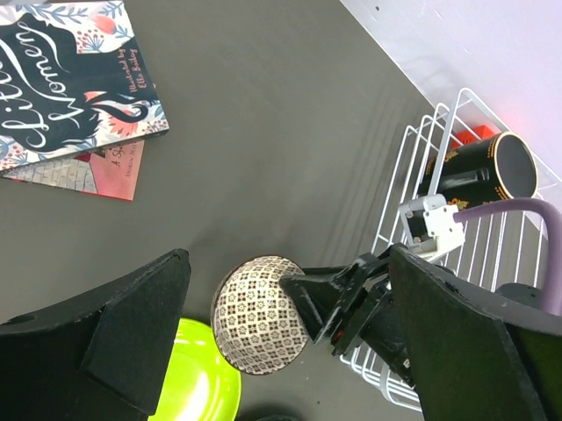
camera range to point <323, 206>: 46.0 centimetres
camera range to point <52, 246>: 31.1 centimetres
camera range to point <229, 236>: 39.3 centimetres
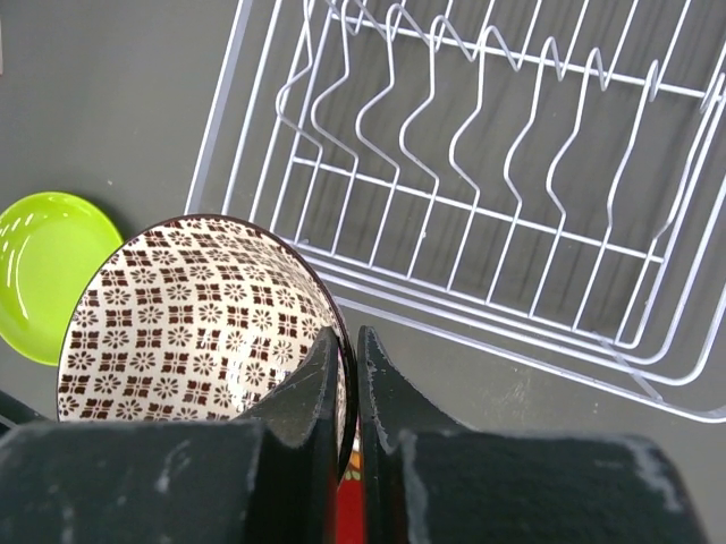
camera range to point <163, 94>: 37.3 centimetres
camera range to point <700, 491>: 32.0 centimetres
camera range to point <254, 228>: 15.0 centimetres
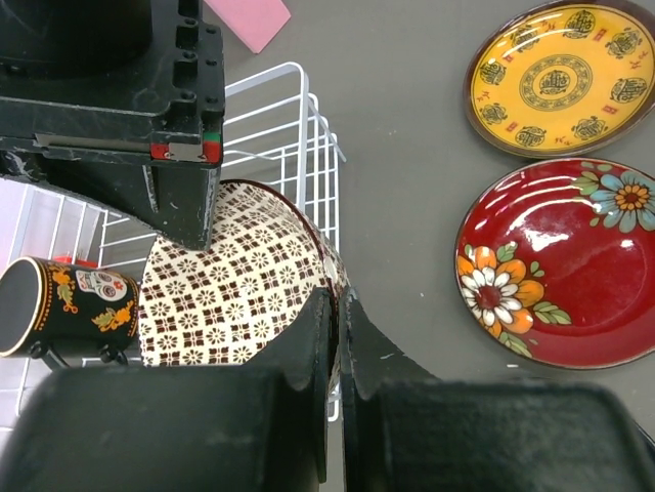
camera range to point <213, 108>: 12.3 centimetres
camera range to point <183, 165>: 12.6 centimetres
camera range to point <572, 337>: 28.3 centimetres
